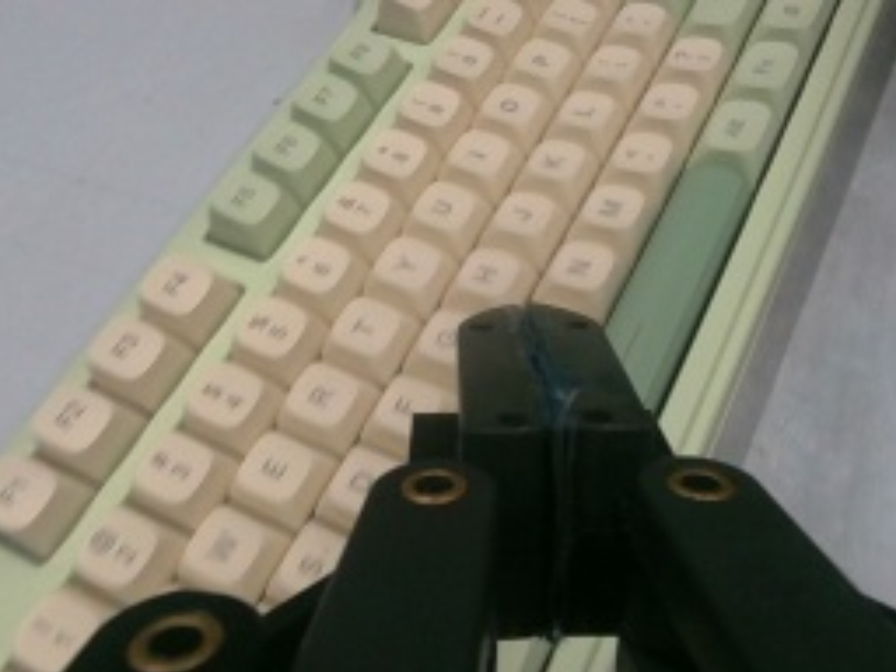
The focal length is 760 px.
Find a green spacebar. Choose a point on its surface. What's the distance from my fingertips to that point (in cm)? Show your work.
Where the fingertips would meet: pixel (517, 388), depth: about 10.8 cm
Green spacebar: pixel (670, 285), depth: about 16.8 cm
Forward = object depth - fingertip depth = 16.8 - 10.8 = 6.0 cm
Right of the fingertips: about 3.6 cm
Down from the fingertips: about -2.5 cm
Straight-line distance = sqrt(forward^2 + right^2 + down^2) = sqrt(6.0^2 + 3.6^2 + (-2.5)^2) = 7.4 cm
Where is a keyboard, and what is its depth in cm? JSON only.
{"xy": [558, 152], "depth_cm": 19.0}
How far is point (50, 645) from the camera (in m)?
0.14
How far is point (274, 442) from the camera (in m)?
0.16
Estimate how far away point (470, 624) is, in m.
0.06
